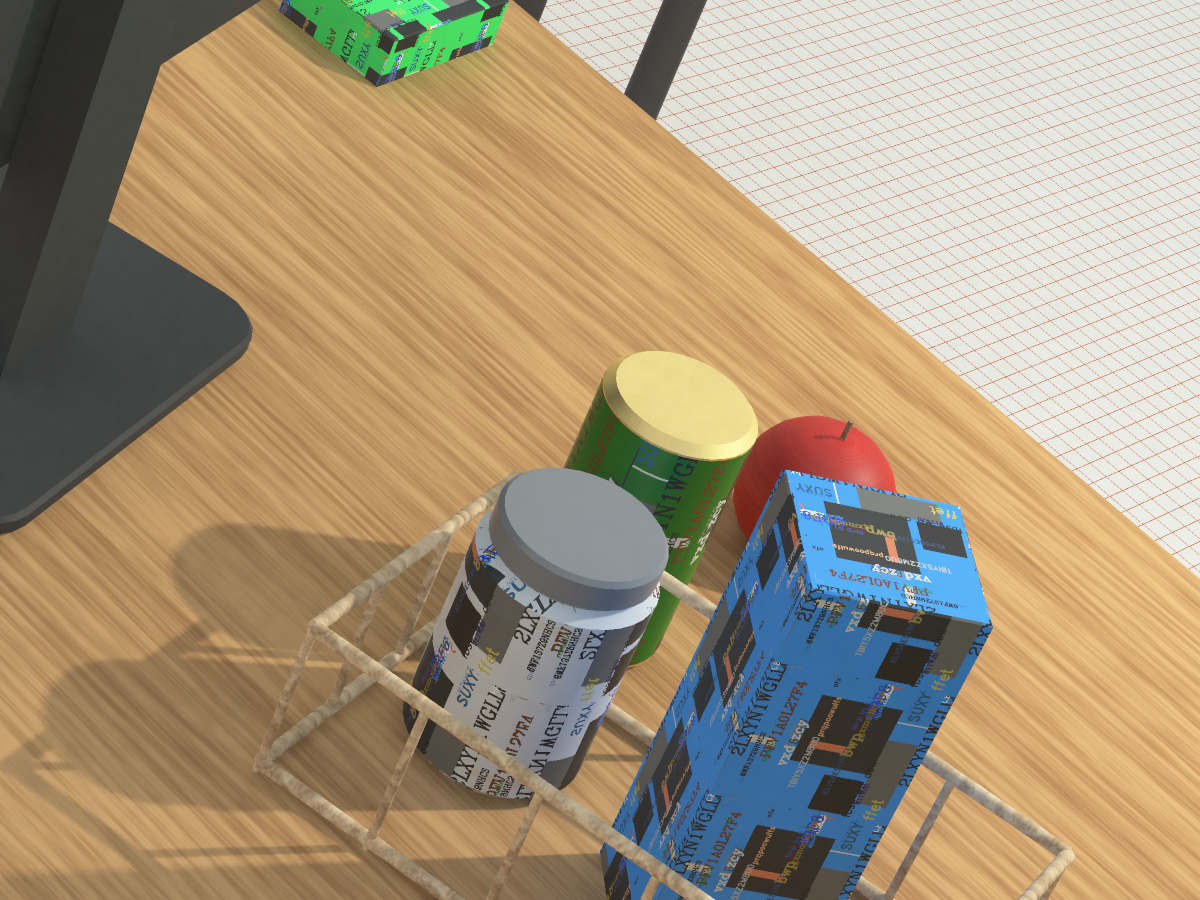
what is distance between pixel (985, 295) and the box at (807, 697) 1.79 meters.
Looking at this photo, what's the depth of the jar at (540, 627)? 1.53 meters.
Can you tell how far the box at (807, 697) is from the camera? 1.46 meters.
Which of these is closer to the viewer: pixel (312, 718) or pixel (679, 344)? Pixel (312, 718).
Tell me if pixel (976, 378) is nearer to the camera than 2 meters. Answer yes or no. No.
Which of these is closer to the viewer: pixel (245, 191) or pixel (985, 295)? Pixel (245, 191).
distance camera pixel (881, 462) 1.75 meters.
